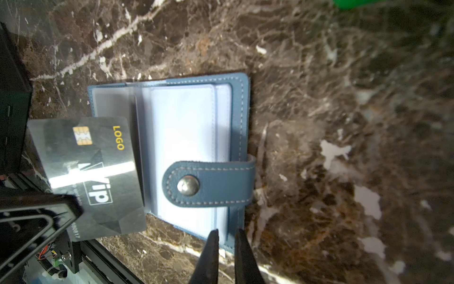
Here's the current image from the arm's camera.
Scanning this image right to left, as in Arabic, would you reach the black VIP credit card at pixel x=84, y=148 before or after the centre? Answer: After
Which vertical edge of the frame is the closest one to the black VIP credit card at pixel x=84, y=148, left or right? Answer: Left
